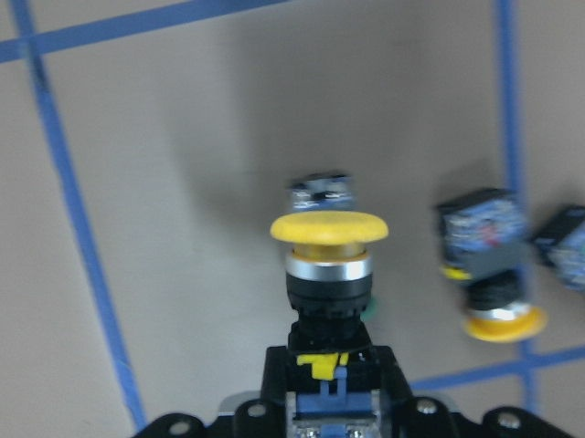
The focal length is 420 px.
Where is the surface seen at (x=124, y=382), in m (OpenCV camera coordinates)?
(-0.117, 0.112, 0.291)

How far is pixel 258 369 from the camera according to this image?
0.298 m

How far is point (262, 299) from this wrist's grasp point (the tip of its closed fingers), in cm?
13.2

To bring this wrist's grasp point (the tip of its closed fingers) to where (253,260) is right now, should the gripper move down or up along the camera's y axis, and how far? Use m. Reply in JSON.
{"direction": "up", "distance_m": 0.031}

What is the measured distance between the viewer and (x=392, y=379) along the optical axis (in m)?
0.130

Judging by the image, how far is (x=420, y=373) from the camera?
30.7 cm

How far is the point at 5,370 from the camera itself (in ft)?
0.925

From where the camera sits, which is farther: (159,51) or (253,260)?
(253,260)

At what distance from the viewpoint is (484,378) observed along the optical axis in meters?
0.312

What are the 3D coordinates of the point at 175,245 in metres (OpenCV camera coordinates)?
(-0.078, 0.016, 0.275)

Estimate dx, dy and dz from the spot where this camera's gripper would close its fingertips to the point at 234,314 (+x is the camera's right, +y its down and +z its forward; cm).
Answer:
(-5.4, 0.6, 12.8)

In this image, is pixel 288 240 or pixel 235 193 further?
pixel 235 193

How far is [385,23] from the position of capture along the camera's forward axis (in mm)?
259

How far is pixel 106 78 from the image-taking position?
25.3 cm

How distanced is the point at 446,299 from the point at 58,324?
0.263m

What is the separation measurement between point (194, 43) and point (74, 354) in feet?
0.712

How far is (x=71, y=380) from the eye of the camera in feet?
0.943

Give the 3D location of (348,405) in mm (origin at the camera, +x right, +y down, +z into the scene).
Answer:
(17, 59, 134)

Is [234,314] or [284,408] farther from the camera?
[234,314]

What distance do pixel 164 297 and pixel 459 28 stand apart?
0.255 meters

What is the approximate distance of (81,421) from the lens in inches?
11.57

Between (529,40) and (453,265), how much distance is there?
0.150 metres

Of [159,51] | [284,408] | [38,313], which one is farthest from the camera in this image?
[38,313]

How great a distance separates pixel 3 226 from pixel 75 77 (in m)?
0.104

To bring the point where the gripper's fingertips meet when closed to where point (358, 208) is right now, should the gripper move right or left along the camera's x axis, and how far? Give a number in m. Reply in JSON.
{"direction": "right", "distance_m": 0.030}

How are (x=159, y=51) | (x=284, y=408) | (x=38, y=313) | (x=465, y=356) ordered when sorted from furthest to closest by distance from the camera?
(x=465, y=356), (x=38, y=313), (x=159, y=51), (x=284, y=408)

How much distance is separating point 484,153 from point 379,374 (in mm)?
197
